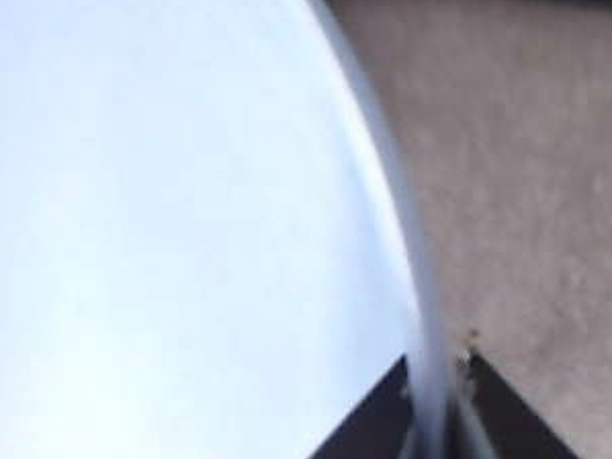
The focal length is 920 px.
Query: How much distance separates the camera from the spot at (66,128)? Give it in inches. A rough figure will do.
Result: Estimated at 7 in.
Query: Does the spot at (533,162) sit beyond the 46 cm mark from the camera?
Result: nope
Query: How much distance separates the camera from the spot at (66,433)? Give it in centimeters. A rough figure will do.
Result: It's roughly 21 cm from the lens.
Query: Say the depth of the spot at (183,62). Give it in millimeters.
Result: Roughly 165 mm from the viewpoint.
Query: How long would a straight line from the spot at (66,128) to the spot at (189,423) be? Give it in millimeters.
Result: Close to 62 mm.
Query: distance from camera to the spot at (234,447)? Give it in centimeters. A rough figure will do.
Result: Approximately 18 cm.
